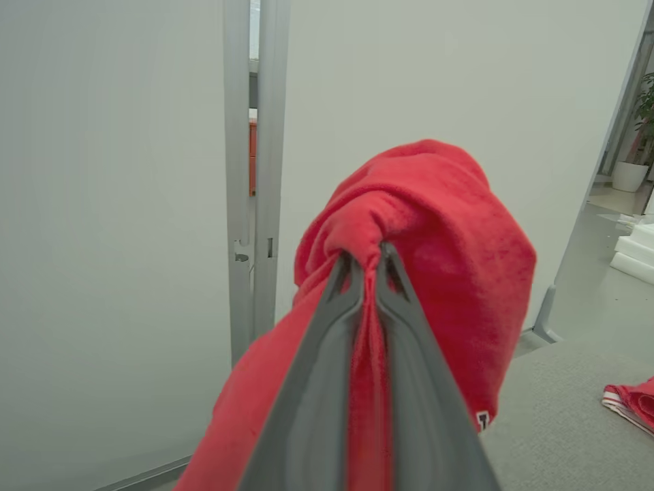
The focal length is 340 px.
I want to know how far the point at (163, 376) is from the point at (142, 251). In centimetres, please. 22.7 centimetres.
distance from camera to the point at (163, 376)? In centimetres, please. 57.2 centimetres.
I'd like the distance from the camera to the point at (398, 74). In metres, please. 0.529 metres.
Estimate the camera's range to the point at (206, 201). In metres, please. 0.487 metres.
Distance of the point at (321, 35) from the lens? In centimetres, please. 46.1 centimetres.
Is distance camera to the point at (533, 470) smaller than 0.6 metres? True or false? True.
